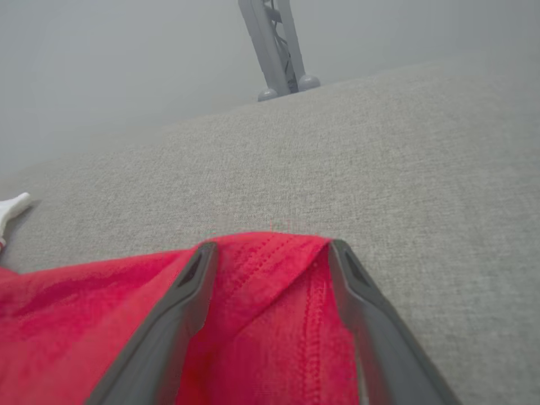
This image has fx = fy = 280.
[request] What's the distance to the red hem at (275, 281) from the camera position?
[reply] 10.6 centimetres
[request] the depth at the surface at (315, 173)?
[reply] 15.9 centimetres
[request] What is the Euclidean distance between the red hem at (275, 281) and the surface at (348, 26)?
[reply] 48.3 centimetres
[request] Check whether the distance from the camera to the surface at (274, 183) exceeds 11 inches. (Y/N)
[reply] N
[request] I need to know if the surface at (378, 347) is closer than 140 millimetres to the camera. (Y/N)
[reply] Y
